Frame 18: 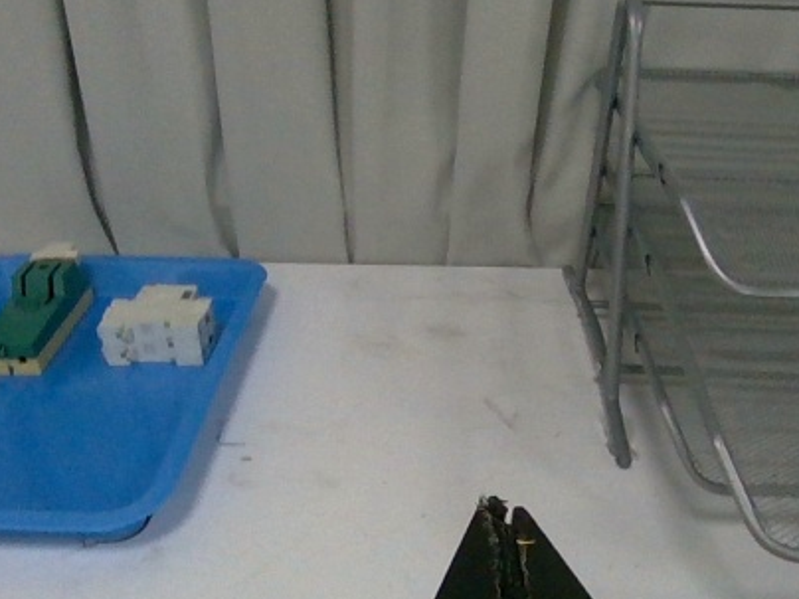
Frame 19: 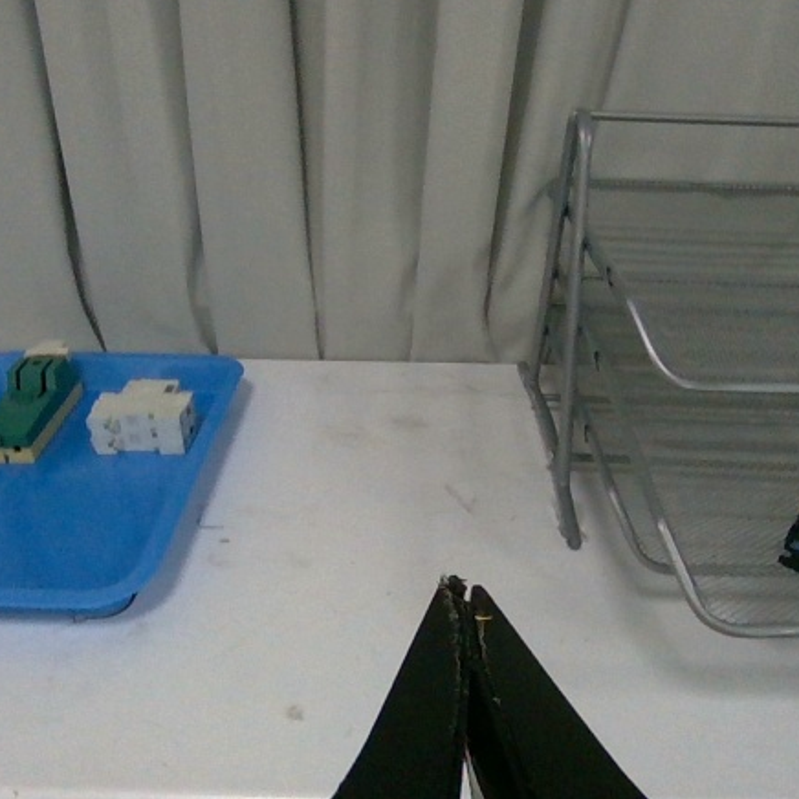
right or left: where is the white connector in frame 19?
Left.
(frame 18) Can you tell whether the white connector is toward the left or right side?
Left.
